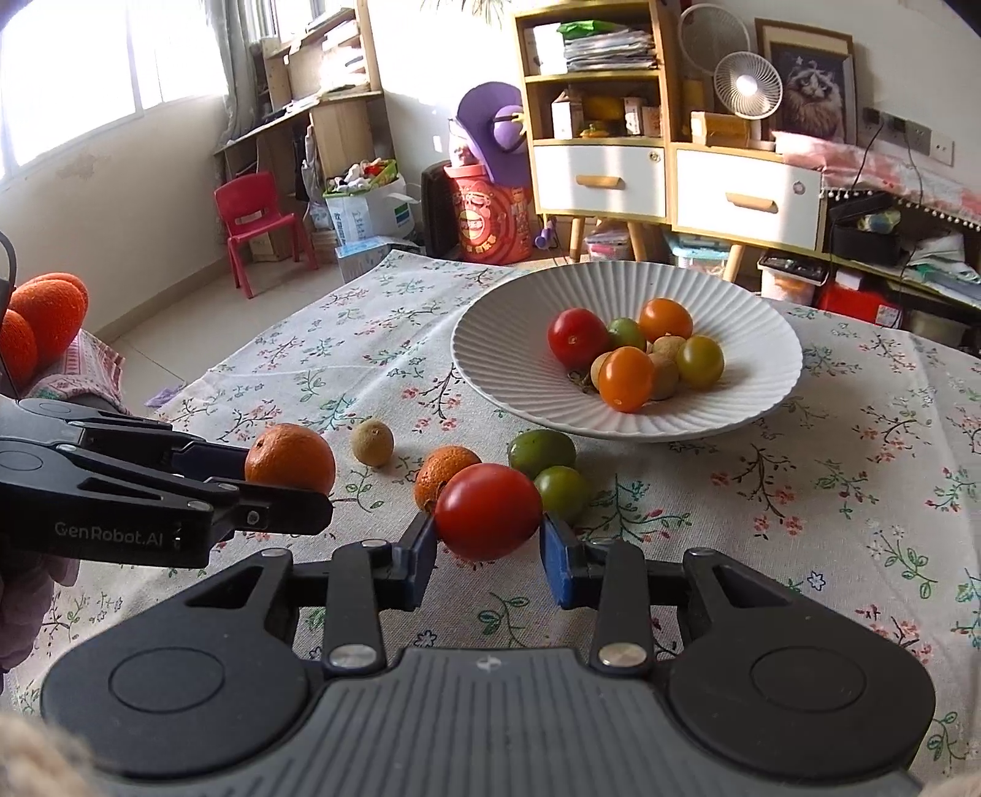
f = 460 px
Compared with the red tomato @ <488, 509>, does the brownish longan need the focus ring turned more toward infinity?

Yes.

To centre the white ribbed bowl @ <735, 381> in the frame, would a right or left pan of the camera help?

Right.

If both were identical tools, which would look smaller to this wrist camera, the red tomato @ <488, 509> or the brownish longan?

The brownish longan.

